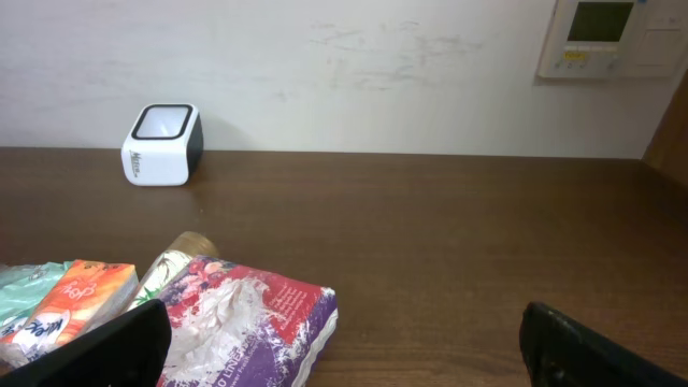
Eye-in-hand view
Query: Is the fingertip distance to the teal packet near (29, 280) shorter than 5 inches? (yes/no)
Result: no
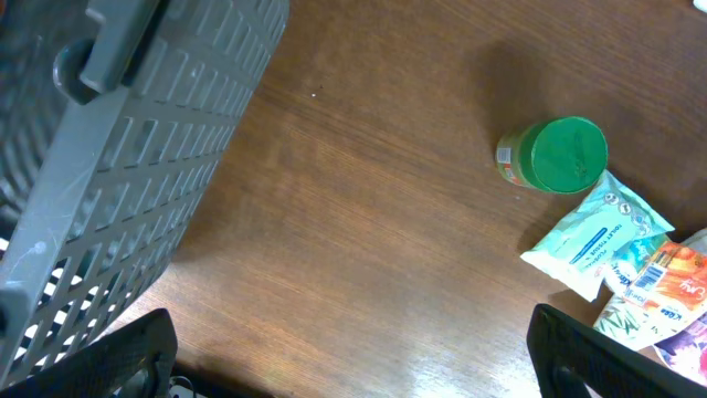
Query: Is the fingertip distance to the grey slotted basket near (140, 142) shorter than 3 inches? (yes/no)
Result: no
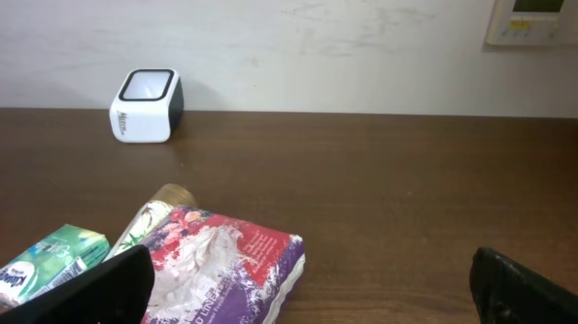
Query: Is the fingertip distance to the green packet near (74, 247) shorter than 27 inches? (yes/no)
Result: yes
